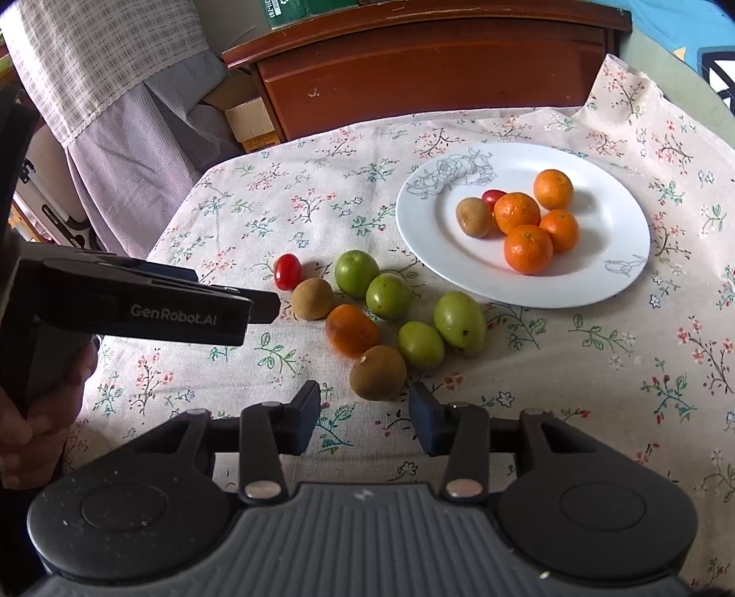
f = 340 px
Give me the width of the brown fruit @ [379, 374], please. (in cm)
Answer: 2.9
Which is nearer to the camera, would you say: the cherry tomato @ [287, 268] or the white plate @ [608, 257]?
Answer: white plate
Need depth of the brown fruit @ [379, 374] from the camera. (in cm)
Answer: 16.9
